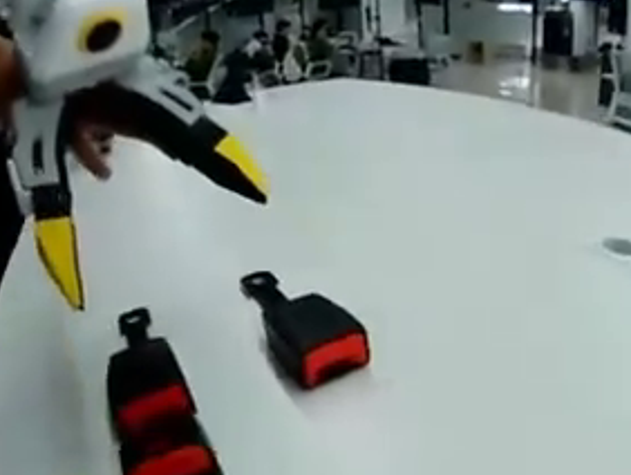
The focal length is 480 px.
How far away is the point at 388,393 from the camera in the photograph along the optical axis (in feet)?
0.879

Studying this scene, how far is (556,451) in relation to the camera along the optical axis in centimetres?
20.8

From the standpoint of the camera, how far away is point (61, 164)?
239mm

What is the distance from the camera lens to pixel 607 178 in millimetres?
608

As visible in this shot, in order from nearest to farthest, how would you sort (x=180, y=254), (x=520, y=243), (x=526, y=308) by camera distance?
(x=526, y=308)
(x=520, y=243)
(x=180, y=254)

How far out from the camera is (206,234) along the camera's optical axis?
52.5 cm

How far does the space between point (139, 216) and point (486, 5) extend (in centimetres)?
643.9

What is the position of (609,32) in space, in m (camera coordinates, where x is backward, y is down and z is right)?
(-4.537, -2.667, 3.402)

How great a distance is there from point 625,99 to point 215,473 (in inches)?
128.53

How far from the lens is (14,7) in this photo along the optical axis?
0.204m

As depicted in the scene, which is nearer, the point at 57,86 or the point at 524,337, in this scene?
the point at 57,86

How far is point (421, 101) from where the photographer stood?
1.241m

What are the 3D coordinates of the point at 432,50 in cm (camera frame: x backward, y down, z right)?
(-607.4, -264.8, 154.3)

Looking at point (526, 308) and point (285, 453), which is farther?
point (526, 308)

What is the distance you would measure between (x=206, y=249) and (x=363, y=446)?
30.3cm

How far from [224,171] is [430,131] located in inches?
27.53

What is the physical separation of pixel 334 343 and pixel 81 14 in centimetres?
24.0

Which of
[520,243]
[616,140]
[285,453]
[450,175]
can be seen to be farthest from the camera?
[616,140]

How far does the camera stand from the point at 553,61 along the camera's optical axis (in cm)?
516.3

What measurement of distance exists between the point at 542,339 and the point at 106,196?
68.7cm

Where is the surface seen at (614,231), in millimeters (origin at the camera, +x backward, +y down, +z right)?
(-442, -18, 322)

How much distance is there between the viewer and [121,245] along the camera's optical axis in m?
0.531
